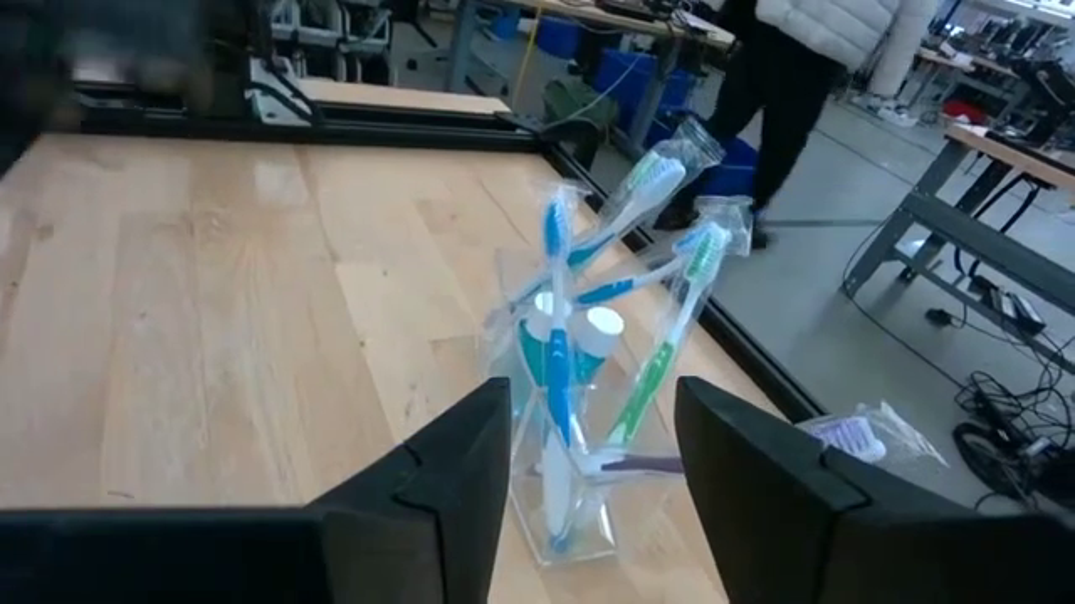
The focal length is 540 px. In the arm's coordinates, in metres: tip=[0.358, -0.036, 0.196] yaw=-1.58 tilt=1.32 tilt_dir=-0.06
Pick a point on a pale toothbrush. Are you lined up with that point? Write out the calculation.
Pale toothbrush: at (702, 267)
Where the gripper would land if lowered vertically: below the image
Offset right in the image ≈ 0.086 m
Offset up in the image ≈ 0.161 m
Image right, in the arm's axes = (cos(yaw), sin(yaw)) = (cos(-1.58), sin(-1.58)) = (-0.009, -1.000)
Image up, in the arm's axes = (-sin(yaw), cos(yaw)) = (1.000, -0.009)
Move = offset right * image right + offset up * image up = 0.086 * (-0.009, -1.000) + 0.161 * (1.000, -0.009) = (0.160, -0.087) m
New position = tip + move = (0.358, -0.036) + (0.160, -0.087) = (0.518, -0.123) m
Length of the move = sqrt(0.160^2 + (-0.087)^2) = 0.182 m
Lined up (within 0.02 m)? 0.182 >= 0.02, so no
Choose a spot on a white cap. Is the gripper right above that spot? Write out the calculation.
White cap: at (598, 328)
Where the gripper would land if lowered vertically: below the image
Offset right in the image ≈ 0.044 m
Offset up in the image ≈ 0.160 m
Image right, in the arm's axes = (cos(yaw), sin(yaw)) = (cos(-1.58), sin(-1.58)) = (-0.009, -1.000)
Image up, in the arm's axes = (-sin(yaw), cos(yaw)) = (1.000, -0.009)
Move = offset right * image right + offset up * image up = 0.044 * (-0.009, -1.000) + 0.160 * (1.000, -0.009) = (0.160, -0.045) m
New position = tip + move = (0.358, -0.036) + (0.160, -0.045) = (0.518, -0.081) m
Length of the move = sqrt(0.160^2 + (-0.045)^2) = 0.166 m
Lined up (within 0.02 m)? 0.166 >= 0.02, so no
